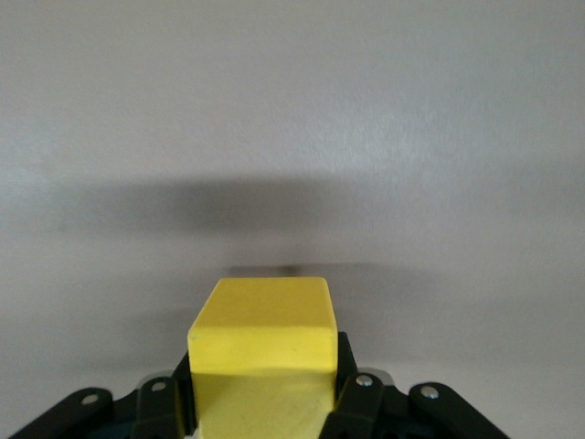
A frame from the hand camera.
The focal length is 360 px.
- Nearer to camera: the point at (240, 289), or the point at (249, 260)?
- The point at (240, 289).
- Pick the nearer of the block @ (265, 347) and the point at (423, 126).
- The block @ (265, 347).
- The point at (214, 376) or the point at (176, 63), farther from camera?
- The point at (176, 63).
- what is distance of the point at (398, 41) to the camera
Roughly is fine.
- 17 cm.
- Can you tell how far the point at (260, 93) is from the camera? Roughly is fine.
- 17 cm.
- How far are the block @ (265, 347) and the point at (214, 376) from each other? Roughly is fine.
- 2 cm.
- Find the real distance, not the image one, between the point at (240, 289) and the point at (249, 260). Roughly is fine.
- 3 cm.
